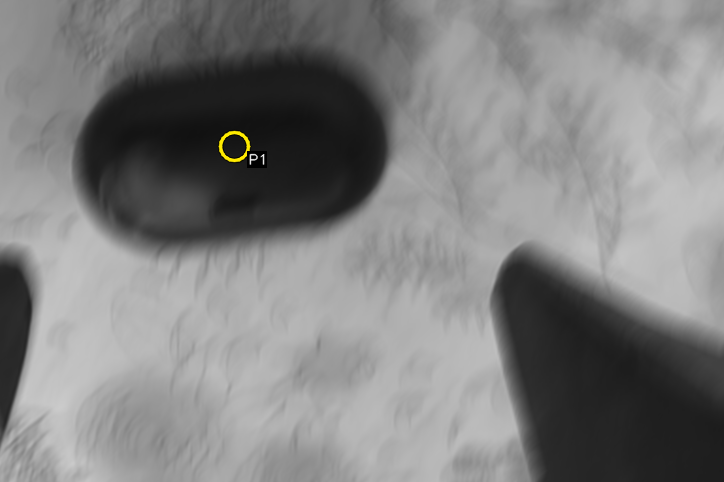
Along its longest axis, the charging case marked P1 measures 65 millimetres.
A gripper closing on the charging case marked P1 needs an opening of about 37 millimetres.
